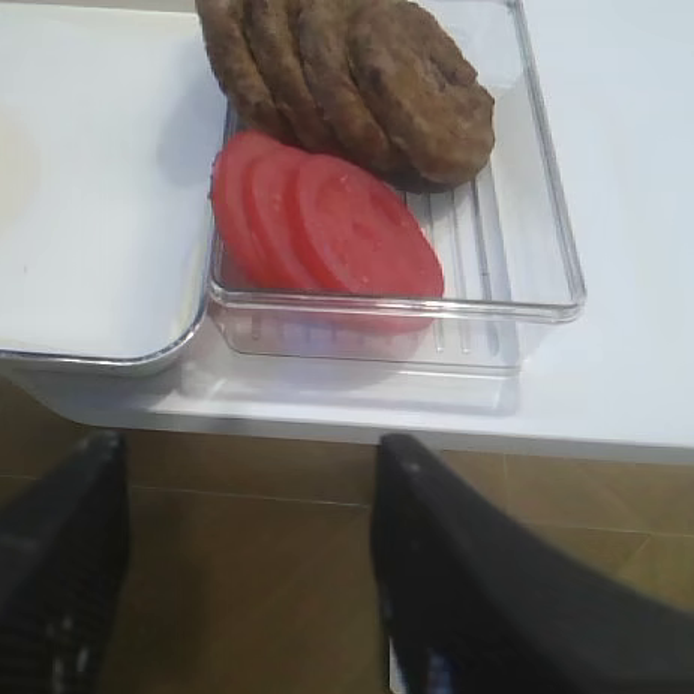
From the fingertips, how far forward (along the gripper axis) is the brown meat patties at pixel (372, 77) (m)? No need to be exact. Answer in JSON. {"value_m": 0.21}
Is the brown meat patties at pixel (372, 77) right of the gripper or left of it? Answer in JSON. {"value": "right"}
